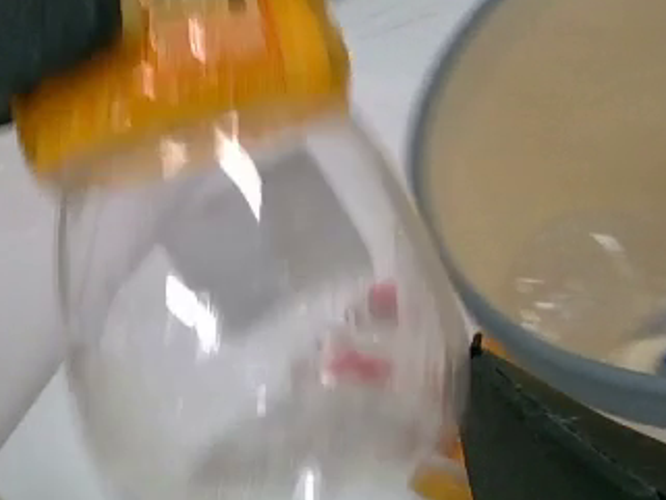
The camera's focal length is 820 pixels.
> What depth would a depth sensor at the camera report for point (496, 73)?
14.6 inches.
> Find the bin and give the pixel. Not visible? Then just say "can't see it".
(615, 372)
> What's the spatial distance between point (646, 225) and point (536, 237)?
4.0 inches.
